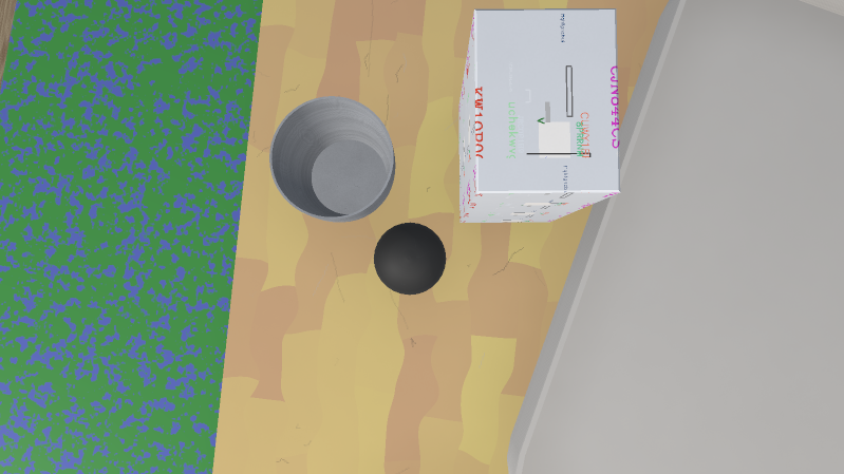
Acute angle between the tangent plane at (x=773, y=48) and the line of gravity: 90°
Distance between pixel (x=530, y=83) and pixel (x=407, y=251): 155 mm
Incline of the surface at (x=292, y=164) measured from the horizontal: 85°
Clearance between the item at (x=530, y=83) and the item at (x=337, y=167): 34 mm
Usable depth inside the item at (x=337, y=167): 80 mm
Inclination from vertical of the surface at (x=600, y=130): 90°
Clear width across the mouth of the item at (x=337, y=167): 57 mm
